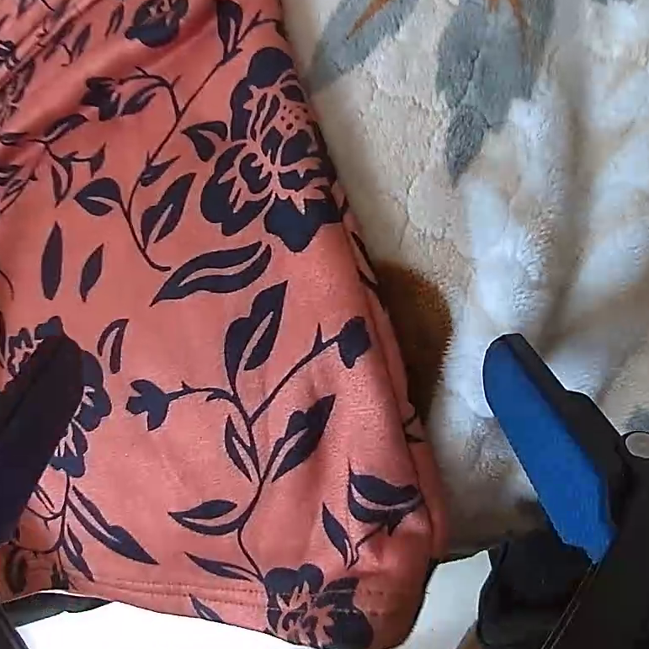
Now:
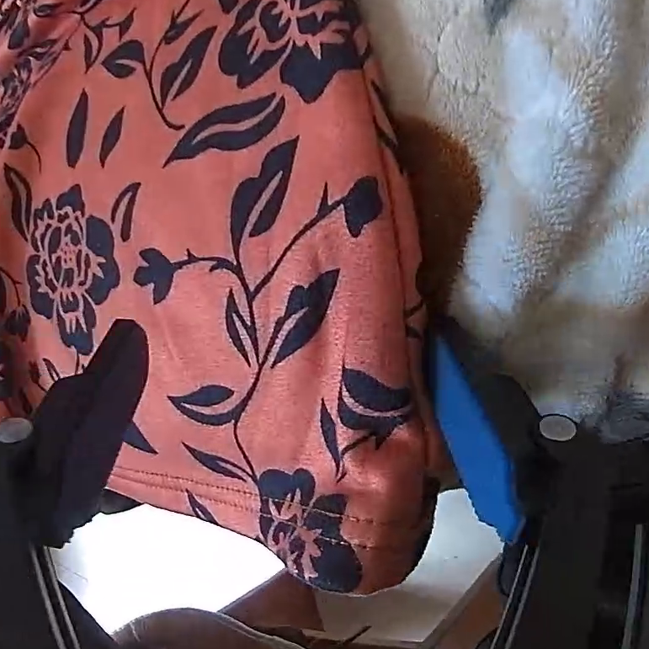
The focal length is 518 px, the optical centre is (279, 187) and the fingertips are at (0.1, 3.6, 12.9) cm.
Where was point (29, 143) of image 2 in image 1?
[1, 271]
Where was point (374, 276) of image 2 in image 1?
[371, 397]
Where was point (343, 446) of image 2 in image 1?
[358, 537]
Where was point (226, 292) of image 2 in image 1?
[224, 419]
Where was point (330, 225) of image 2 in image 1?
[325, 359]
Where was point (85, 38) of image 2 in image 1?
[52, 169]
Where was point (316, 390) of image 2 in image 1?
[318, 497]
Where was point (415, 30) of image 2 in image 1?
[386, 185]
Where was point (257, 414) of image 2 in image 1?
[260, 522]
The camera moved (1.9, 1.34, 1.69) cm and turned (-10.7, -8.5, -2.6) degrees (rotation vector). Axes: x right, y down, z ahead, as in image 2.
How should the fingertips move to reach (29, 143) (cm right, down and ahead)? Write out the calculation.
Match in image 1: (1, 271)
Lens distortion: too large to triangulate
Depth ≈ 23.4 cm
Right of the camera ≈ -12.3 cm
Down from the camera ≈ -2.2 cm
From the fingertips = (right, down, depth) − fingertips = (-12.3, -2.2, 23.4) − (0.1, 3.6, 12.9) = (-12.4, -5.8, 10.5) cm
Is that point where the fingertips would close? no
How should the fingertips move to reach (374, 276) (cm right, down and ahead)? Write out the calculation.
Match in image 1: (371, 397)
Lens distortion: large, but it has little effect on this depth
Without the rotation = (371, 397) rotated by (10.7, 8.5, 2.6) degrees = (438, 302)
Disparity in x = 438 − 374 = 64 px
Pixels from centre = 438 − 279 = 159 px
Depth = (focal length × move right − pixels from centre × move ahead) / disparity = (518 × 1.9 − 159 × 1.69) / 64 = (984.2 − 268.71) / 64 = 715.49 / 64 = 11.2 cm
Right of the camera = (x − centre x) × depth / focal length = (374 − 279) × 11.2 / 518 = 2.1 cm
Down from the camera = (y − centre y) × depth / focal length = (276 − 187) × 11.2 / 518 = 1.9 cm
From the fingertips = (right, down, depth) − fingertips = (2.1, 1.9, 11.2) − (0.1, 3.6, 12.9) = (2.0, -1.7, -1.7) cm
Is that point where the fingertips would close? no
